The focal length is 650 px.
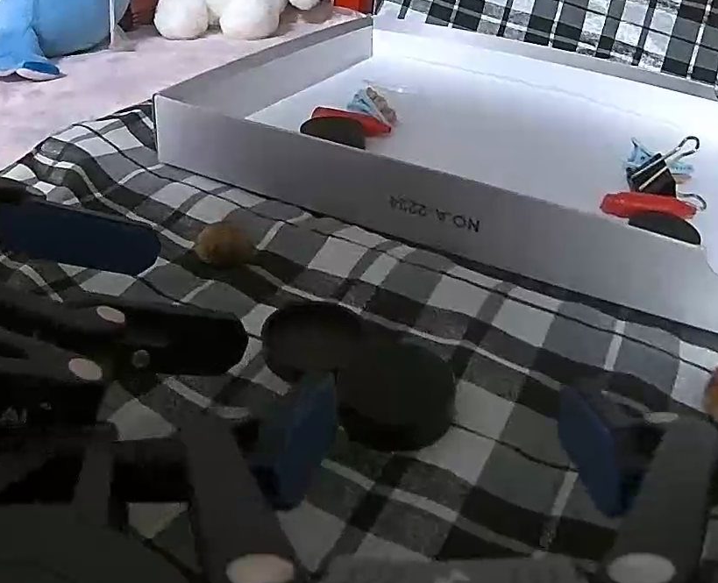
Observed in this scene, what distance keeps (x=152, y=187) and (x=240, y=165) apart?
0.148 ft

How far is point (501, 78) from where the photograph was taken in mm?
431

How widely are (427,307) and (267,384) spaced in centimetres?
6.2

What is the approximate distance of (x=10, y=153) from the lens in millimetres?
330

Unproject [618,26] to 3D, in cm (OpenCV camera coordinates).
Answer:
(20.1, -20.8, 45.4)

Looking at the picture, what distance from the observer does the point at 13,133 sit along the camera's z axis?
1.163 feet

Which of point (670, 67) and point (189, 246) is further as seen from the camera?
point (670, 67)

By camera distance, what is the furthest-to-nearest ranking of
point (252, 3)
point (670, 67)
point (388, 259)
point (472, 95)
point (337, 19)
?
point (337, 19) → point (252, 3) → point (670, 67) → point (472, 95) → point (388, 259)

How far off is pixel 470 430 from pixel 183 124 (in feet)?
0.651

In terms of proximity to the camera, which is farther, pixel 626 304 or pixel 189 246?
pixel 189 246

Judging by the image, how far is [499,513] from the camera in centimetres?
15.7

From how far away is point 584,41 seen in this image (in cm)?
46.5

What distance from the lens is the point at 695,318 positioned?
213mm

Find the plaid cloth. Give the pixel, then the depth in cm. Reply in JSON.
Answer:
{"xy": [550, 335], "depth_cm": 21.1}

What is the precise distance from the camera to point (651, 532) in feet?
0.202

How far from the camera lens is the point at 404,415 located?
173 mm

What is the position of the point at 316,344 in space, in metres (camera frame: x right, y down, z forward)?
(-0.013, 0.017, 0.203)

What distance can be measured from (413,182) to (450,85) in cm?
19.8
